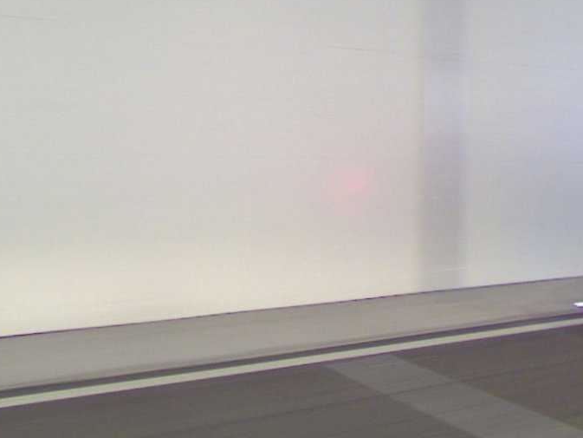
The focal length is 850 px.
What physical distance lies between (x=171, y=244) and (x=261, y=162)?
0.95 m

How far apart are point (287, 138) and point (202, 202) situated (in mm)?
883

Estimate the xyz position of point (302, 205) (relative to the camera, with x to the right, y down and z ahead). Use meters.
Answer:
(0.08, -0.11, 6.86)

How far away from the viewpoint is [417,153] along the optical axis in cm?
748

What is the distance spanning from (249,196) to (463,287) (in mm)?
2301

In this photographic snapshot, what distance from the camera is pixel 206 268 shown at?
6.42 m

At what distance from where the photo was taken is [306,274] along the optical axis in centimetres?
696

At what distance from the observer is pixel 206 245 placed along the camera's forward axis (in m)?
6.41

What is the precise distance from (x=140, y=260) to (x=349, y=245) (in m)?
1.86

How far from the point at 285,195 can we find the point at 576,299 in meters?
2.59

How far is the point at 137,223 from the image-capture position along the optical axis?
6084 mm

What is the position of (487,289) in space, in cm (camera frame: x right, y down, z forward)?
(172, 58, 780)

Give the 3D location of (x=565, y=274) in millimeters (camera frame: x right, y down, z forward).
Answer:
(2642, 498, 8614)

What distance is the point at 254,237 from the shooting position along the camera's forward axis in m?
6.64

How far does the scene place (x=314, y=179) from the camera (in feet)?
22.8

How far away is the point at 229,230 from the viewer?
652 cm

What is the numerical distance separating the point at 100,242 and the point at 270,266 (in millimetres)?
1466

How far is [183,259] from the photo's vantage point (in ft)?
20.7
